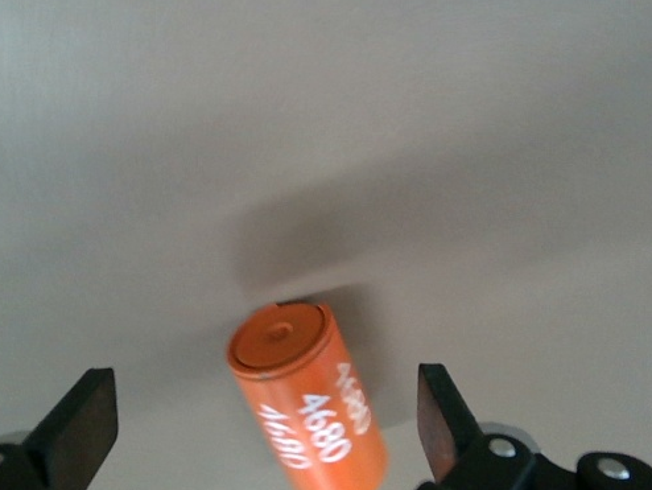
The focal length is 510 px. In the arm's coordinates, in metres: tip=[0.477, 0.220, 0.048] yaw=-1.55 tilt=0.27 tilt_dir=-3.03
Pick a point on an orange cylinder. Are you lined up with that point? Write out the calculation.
Orange cylinder: pixel (291, 363)
Spot straight below the gripper: (274, 280)
Offset right in the image ≈ 0.007 m
Offset up in the image ≈ -0.013 m
Image right, in the arm's axes = (cos(yaw), sin(yaw)) = (cos(-1.55), sin(-1.55)) = (0.021, -1.000)
Image up, in the arm's axes = (-sin(yaw), cos(yaw)) = (1.000, 0.021)
Move = offset right * image right + offset up * image up = 0.007 * (0.021, -1.000) + (-0.013) * (1.000, 0.021) = (-0.013, -0.007) m
Target = tip + move = (0.477, 0.220) + (-0.013, -0.007) = (0.464, 0.213) m
Length of the move = sqrt((-0.013)^2 + (-0.007)^2) = 0.015 m
Lined up (within 0.02 m)? 0.015 < 0.02, so yes
